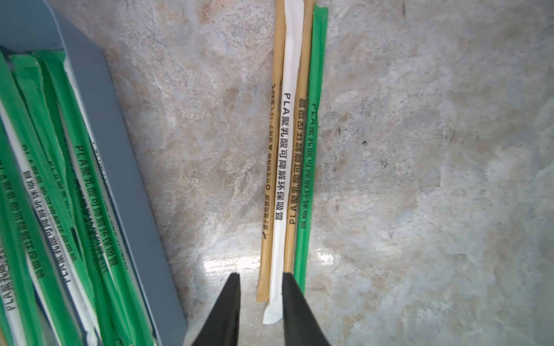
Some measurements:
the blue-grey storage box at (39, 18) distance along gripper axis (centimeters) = 8.6
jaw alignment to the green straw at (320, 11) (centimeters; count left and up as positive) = [-3.7, 12.4]
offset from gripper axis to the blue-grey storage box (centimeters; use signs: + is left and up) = [14.6, 11.5]
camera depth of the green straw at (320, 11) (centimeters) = 14.4
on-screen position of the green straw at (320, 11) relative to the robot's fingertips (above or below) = above
